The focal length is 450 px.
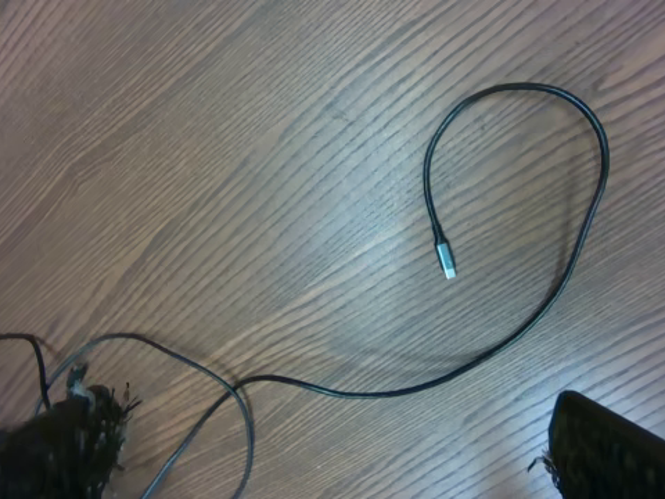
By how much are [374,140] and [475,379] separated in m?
0.211

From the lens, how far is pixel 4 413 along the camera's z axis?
19.50 inches

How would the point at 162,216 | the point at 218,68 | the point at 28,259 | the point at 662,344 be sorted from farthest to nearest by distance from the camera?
the point at 28,259, the point at 162,216, the point at 218,68, the point at 662,344

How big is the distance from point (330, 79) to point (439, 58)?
0.086 metres

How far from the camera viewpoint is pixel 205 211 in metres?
0.401

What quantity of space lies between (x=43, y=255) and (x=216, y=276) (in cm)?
18.9

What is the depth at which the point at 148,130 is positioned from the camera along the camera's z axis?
402 mm

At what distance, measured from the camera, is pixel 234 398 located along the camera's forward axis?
42.4cm

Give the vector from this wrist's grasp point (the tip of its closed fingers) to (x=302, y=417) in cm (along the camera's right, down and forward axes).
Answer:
(-2.8, 11.9, 31.6)

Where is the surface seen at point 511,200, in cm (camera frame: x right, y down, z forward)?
(13.7, -3.8, 33.9)

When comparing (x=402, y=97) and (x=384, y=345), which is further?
(x=384, y=345)

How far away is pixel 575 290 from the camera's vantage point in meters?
0.338

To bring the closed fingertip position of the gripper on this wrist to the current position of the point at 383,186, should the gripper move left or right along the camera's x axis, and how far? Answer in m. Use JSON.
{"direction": "right", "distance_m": 0.039}

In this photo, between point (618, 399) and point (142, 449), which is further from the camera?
point (142, 449)

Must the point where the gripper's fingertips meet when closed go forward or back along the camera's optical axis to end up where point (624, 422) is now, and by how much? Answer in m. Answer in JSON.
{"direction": "back", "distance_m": 0.018}

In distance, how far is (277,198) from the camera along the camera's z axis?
38.4 cm

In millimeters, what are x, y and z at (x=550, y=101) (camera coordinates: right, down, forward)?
(159, -108, 323)

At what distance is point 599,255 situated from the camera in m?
0.331

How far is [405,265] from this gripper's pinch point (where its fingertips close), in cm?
27.9

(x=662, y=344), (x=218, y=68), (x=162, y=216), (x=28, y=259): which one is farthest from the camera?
(x=28, y=259)

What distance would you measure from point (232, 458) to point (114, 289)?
0.199 meters

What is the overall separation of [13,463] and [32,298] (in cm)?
47.6

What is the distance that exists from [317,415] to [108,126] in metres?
0.324

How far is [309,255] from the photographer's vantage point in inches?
15.15

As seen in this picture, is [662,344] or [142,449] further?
[142,449]

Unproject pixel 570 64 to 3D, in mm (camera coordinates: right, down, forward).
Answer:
(171, -133, 316)

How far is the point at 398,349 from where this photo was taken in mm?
379
